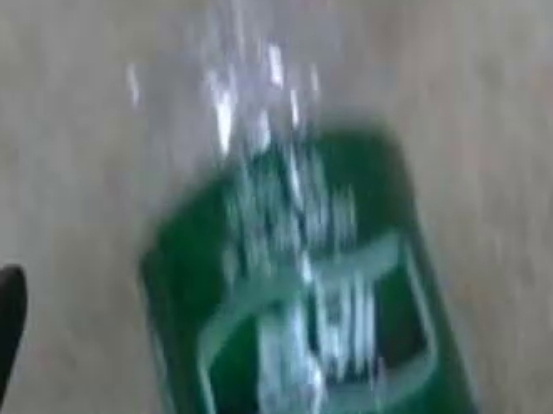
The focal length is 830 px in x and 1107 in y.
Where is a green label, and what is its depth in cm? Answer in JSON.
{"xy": [309, 369], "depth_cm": 13.5}
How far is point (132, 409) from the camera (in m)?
0.197
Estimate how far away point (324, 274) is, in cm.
14.1
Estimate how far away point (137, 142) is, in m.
0.219
